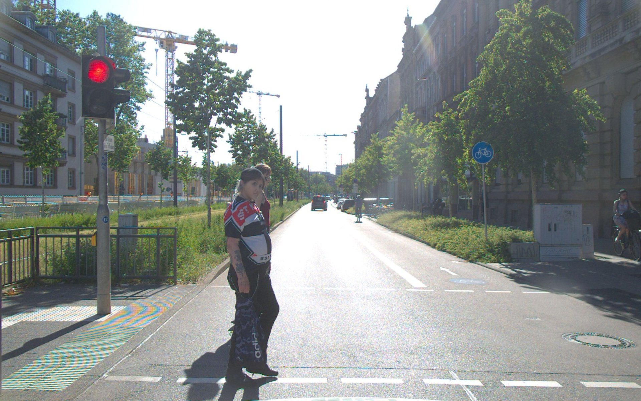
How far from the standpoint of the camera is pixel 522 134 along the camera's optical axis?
578 inches

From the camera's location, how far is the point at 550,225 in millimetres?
14359

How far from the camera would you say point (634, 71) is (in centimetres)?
1815

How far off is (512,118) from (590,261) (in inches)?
160

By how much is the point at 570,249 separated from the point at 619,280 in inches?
160

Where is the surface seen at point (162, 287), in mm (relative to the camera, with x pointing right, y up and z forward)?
(-2755, -1445, 9093)

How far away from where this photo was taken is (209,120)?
16167 mm

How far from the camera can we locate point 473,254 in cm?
1471

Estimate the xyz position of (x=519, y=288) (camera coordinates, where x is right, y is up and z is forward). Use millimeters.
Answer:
(3537, -1583, 9821)

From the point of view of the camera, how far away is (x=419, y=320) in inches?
277

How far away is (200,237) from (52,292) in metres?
4.77

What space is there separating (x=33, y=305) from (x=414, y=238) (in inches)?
682

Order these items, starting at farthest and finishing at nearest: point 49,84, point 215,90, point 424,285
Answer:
point 49,84
point 215,90
point 424,285

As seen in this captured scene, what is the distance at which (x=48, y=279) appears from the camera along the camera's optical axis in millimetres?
9467

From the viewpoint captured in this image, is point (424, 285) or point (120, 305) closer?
point (120, 305)

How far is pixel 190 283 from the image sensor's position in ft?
31.5

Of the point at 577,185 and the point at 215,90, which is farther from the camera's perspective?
the point at 577,185

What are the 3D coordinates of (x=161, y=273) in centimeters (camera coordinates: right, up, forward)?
(-292, -129, 961)

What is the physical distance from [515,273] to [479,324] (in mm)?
5442

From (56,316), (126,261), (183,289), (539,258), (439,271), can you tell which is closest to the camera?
(56,316)

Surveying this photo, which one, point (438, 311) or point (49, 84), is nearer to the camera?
point (438, 311)

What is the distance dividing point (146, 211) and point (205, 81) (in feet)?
77.1

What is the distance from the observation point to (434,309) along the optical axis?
7.63m
